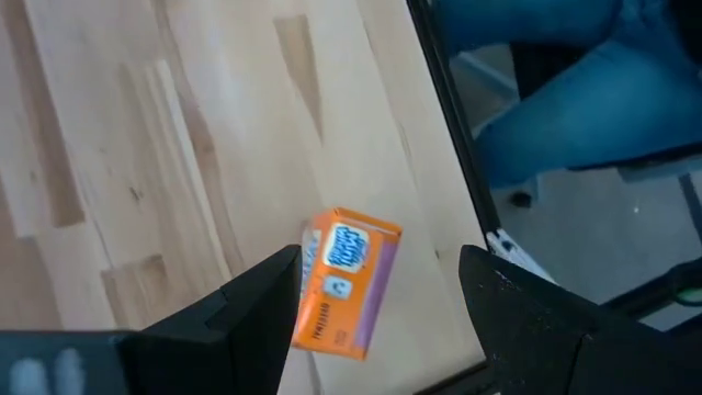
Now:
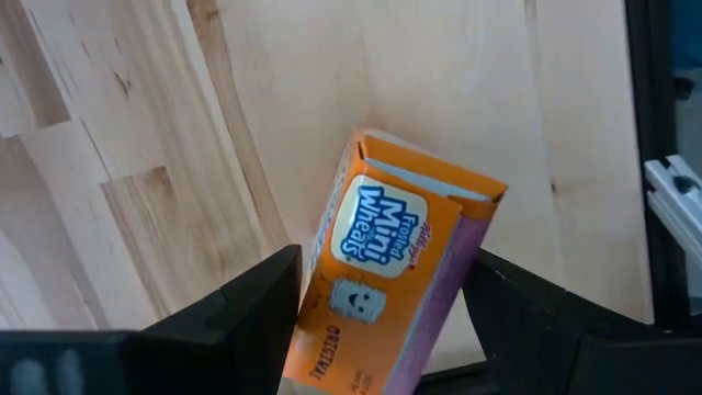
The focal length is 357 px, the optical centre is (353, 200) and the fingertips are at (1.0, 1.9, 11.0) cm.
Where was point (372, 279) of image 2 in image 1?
[344, 274]
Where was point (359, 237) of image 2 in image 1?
[337, 252]
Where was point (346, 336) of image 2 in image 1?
[332, 308]
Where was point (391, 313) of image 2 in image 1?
[354, 293]
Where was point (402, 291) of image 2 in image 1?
[359, 280]
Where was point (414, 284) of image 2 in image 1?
[365, 276]
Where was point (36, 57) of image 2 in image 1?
[65, 174]
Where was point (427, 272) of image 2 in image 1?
[370, 269]
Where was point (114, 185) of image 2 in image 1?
[113, 272]
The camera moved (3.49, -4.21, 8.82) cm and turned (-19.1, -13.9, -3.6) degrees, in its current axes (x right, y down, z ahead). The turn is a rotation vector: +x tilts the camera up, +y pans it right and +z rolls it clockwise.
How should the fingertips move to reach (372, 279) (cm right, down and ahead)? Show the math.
Match in image 1: (344, 274)
Lens distortion: small
Corrected for the turn = (344, 274) rotated by (19.1, 13.9, 3.6) degrees = (431, 156)
Parallax in y = 156 − 279 = -123 px
Pixels from centre = 156 − 200 = -44 px
Depth = (focal length × move down − pixels from centre × move ahead) ÷ parallax = (357 × (-4.21) − (-44) × 8.82) ÷ (-123) = (-1502.97 − (-388.08)) ÷ (-123) = -1114.89 ÷ (-123) = 9.1 cm
Right of the camera = (x − centre x) × depth ÷ focal length = (372 − 353) × 9.1 ÷ 357 = 0.5 cm
Down from the camera = (y − centre y) × depth ÷ focal length = (279 − 200) × 9.1 ÷ 357 = 2.0 cm
From the fingertips = (right, down, depth) − fingertips = (0.5, 2.0, 9.1) − (1.0, 1.9, 11.0) = (-0.5, 0.1, -1.9) cm
Would closing now pinch that exact spot? yes
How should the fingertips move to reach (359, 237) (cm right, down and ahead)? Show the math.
Match in image 1: (337, 252)
Lens distortion: small
Corrected for the turn = (337, 252) rotated by (19.1, 13.9, 3.6) degrees = (426, 133)
Parallax in y = 133 − 237 = -104 px
Pixels from centre = 133 − 200 = -67 px
Depth = (focal length × move down − pixels from centre × move ahead) ÷ parallax = (357 × (-4.21) − (-67) × 8.82) ÷ (-104) = (-1502.97 − (-590.94)) ÷ (-104) = -912.03 ÷ (-104) = 8.8 cm
Right of the camera = (x − centre x) × depth ÷ focal length = (359 − 353) × 8.8 ÷ 357 = 0.1 cm
Down from the camera = (y − centre y) × depth ÷ focal length = (237 − 200) × 8.8 ÷ 357 = 0.9 cm
From the fingertips = (right, down, depth) − fingertips = (0.1, 0.9, 8.8) − (1.0, 1.9, 11.0) = (-0.9, -1.0, -2.2) cm
Would closing now pinch that exact spot? maybe
